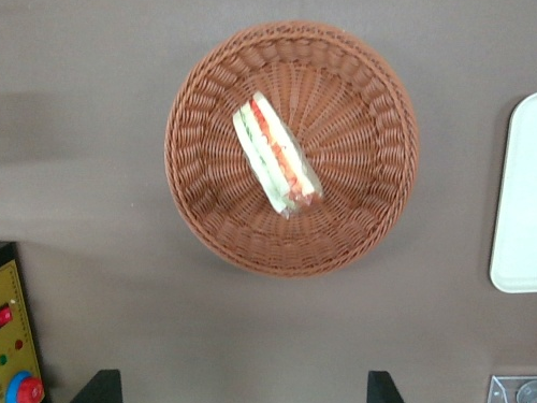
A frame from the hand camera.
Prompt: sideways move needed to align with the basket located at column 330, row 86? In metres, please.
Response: 0.076 metres to the right

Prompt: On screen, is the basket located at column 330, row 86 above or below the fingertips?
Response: above

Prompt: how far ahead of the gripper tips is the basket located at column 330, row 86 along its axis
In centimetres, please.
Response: 36.8 centimetres

